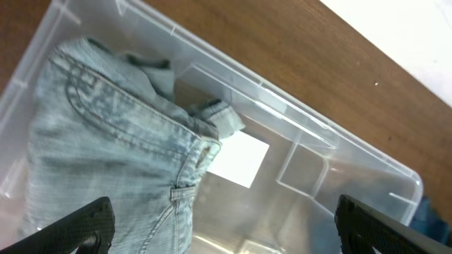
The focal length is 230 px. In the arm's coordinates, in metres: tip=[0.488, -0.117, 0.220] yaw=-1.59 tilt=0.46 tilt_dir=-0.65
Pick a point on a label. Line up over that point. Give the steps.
Label: at (236, 159)
Where the gripper would land: (178, 138)
Gap right in the picture ≈ 0.084 m
Gap up in the picture ≈ -0.033 m
Picture right, in the arm's axes = (cos(yaw), sin(yaw)) = (cos(-1.59), sin(-1.59)) = (-0.019, -1.000)
Picture up, in the arm's axes = (-sin(yaw), cos(yaw)) = (1.000, -0.019)
Move = gap right * picture right + gap up * picture up = 0.084 * (-0.019, -1.000) + (-0.033) * (1.000, -0.019) = (-0.035, -0.083) m
Goal = tip + move = (0.488, -0.117) + (-0.035, -0.083) = (0.453, -0.200) m
Length of the move = sqrt((-0.035)^2 + (-0.083)^2) = 0.090 m
Lined up already (within 0.02 m)? 0.090 >= 0.02, so no
